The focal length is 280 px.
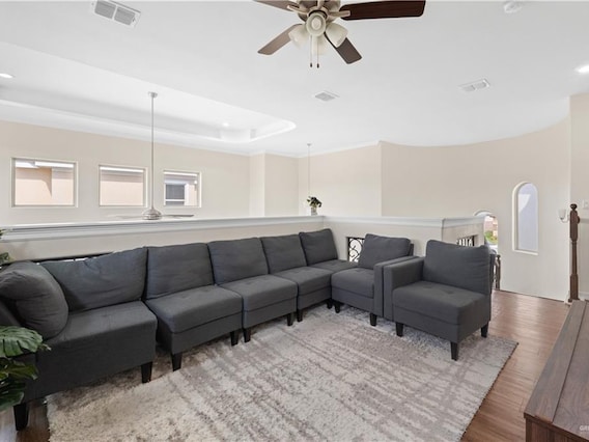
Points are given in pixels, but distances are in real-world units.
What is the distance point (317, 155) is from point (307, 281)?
4695 mm

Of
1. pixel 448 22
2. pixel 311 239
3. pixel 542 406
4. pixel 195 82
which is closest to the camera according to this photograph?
pixel 542 406

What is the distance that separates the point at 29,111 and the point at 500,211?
8629 mm

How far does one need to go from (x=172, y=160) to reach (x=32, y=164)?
213 centimetres

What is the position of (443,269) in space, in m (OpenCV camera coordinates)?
(1.61, 0.52, 2.97)

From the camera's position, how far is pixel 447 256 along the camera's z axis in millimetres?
2962

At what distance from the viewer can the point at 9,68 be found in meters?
3.47

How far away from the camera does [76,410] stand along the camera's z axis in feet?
6.30

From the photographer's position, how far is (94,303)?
8.03 feet

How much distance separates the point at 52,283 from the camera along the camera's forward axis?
2.09 meters

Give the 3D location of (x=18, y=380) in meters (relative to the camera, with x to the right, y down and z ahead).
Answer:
(-1.54, 0.89, 1.64)

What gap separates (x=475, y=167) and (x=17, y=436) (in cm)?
777

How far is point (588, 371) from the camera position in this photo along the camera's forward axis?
3.51ft

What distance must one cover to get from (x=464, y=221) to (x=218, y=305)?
357 centimetres

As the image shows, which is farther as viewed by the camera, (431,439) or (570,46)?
(570,46)

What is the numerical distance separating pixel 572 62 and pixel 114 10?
160 inches

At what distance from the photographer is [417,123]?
4773 millimetres

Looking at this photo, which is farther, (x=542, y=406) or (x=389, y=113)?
(x=389, y=113)

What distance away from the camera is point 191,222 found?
11.1 ft

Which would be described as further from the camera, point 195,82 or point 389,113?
point 389,113

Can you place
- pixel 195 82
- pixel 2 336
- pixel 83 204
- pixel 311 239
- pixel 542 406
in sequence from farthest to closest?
pixel 83 204 > pixel 311 239 > pixel 195 82 > pixel 2 336 > pixel 542 406

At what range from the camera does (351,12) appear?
67.5 inches

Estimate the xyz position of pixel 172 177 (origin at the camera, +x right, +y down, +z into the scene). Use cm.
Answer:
(-259, -92, 616)
